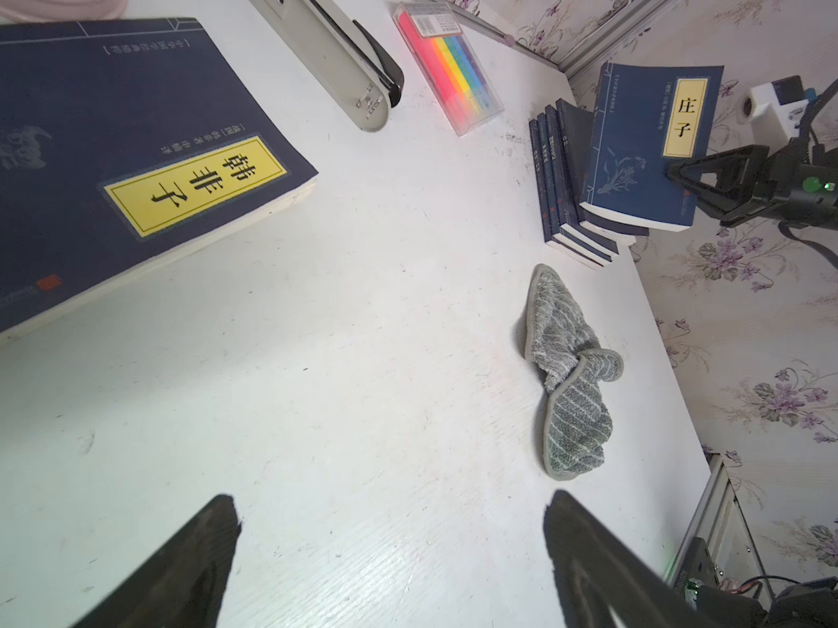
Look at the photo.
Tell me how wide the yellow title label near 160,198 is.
Something like 3.1 centimetres.
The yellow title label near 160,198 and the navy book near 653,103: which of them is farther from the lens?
I think the navy book.
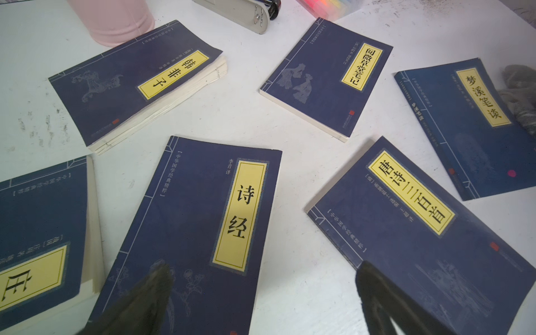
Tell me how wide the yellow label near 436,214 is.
Something like 3.1 centimetres.
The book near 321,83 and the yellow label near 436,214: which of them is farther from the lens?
I think the book.
